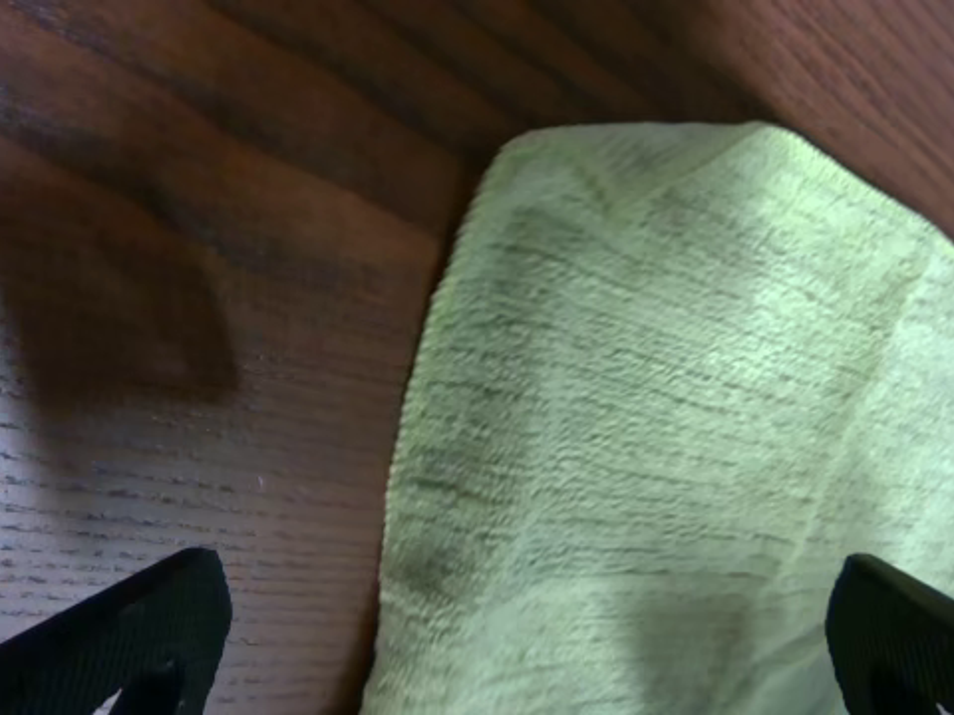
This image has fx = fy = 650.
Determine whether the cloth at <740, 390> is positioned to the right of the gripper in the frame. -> Yes
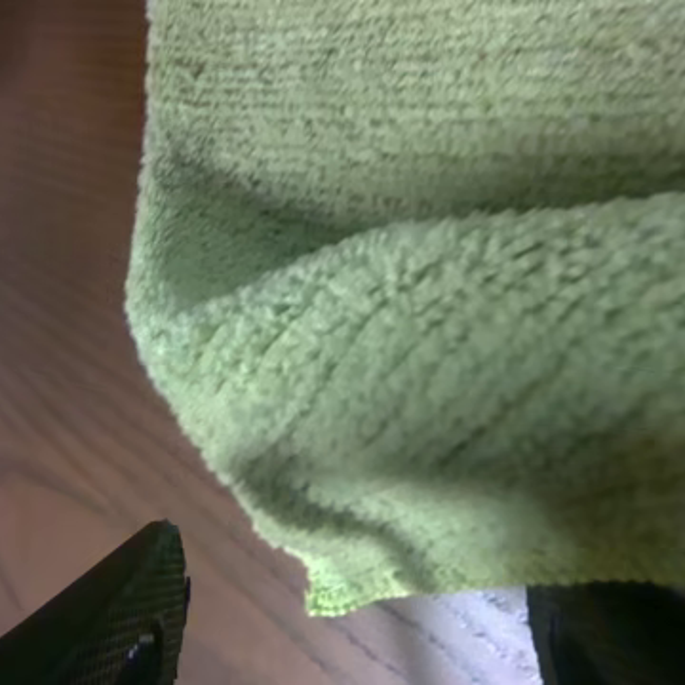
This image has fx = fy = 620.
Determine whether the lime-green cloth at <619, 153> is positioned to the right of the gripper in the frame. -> Yes
